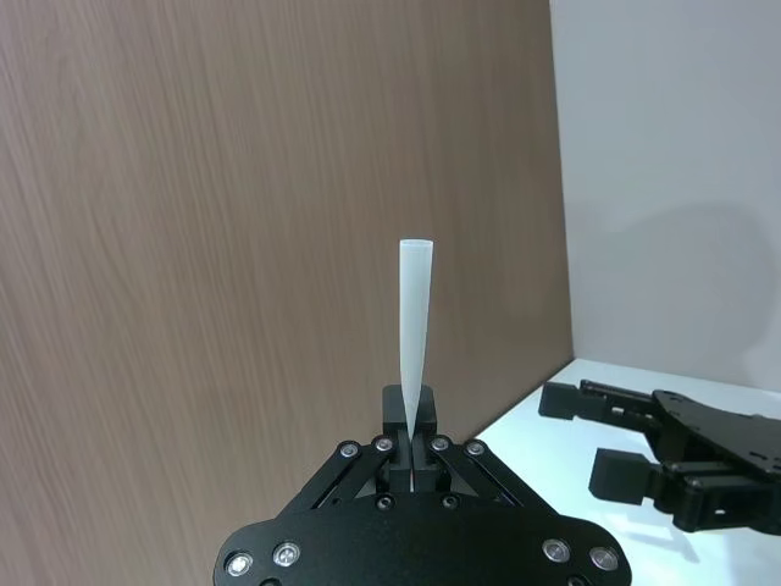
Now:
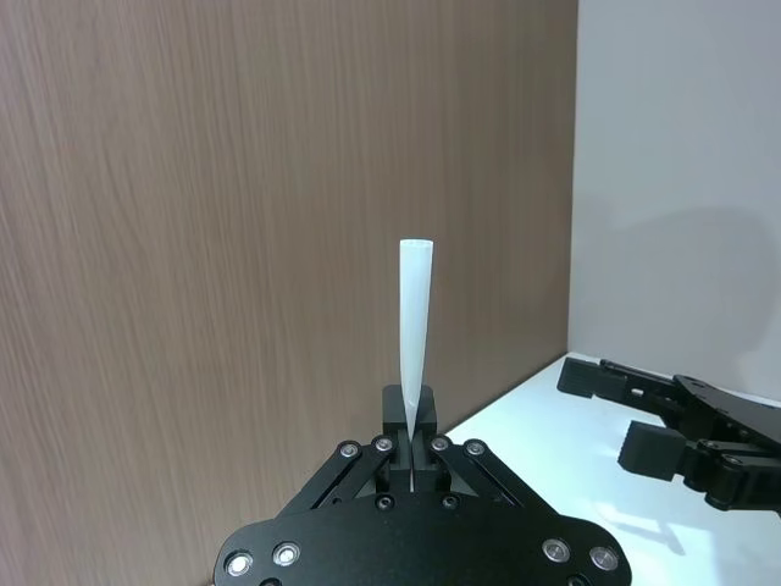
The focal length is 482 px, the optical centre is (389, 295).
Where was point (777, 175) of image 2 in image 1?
[763, 168]
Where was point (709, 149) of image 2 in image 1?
[693, 148]
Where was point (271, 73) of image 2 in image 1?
[248, 122]
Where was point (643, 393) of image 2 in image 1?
[623, 411]
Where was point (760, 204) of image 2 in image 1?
[750, 198]
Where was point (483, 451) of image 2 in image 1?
on the gripper
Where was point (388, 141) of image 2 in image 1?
[370, 172]
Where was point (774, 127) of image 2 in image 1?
[754, 122]
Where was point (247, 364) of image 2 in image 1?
[247, 402]
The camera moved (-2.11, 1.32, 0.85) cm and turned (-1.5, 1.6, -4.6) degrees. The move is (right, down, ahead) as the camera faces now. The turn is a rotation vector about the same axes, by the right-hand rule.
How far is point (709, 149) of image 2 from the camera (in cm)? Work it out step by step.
In image 1: (693, 148)
Lens distortion: small
Without the rotation = (693, 148) rotated by (1.5, -1.6, 4.6) degrees = (688, 161)
Shift in x = 688 - 709 = -21 px
Pixels from centre = 688 - 389 = 299 px
Depth = (focal length × move right - pixels from centre × move ahead) / shift = (482 × (-2.11) - 299 × 0.85) / (-21) = (-1017.02 - 254.15) / (-21) = -1271.17 / (-21) = 60.5 cm
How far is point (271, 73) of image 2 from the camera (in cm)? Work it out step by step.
In image 1: (248, 122)
Lens distortion: small
Without the rotation = (248, 122) rotated by (1.5, -1.6, 4.6) degrees = (247, 95)
Shift in x = 247 - 271 = -24 px
Pixels from centre = 247 - 389 = -142 px
Depth = (focal length × move right - pixels from centre × move ahead) / shift = (482 × (-2.11) - (-142) × 0.85) / (-24) = (-1017.02 - (-120.7)) / (-24) = -896.32 / (-24) = 37.3 cm
